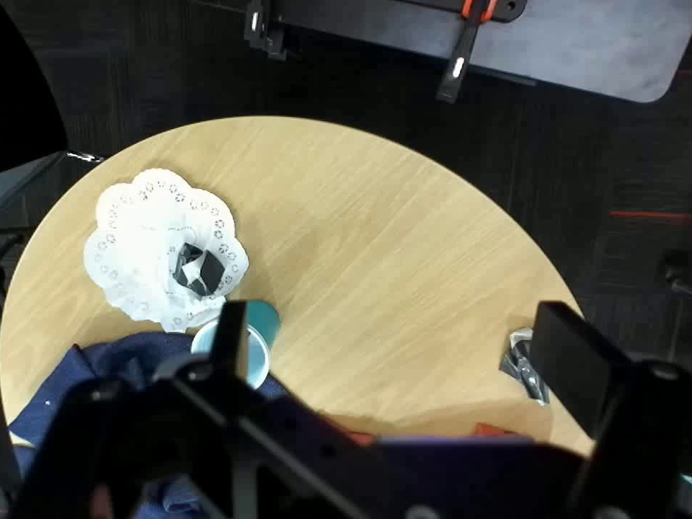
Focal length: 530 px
The real width of the white paper doily is roughly 21 centimetres.
By my estimate, the light blue cup is 69 centimetres from the camera.
The depth of the white paper doily is 70 centimetres.
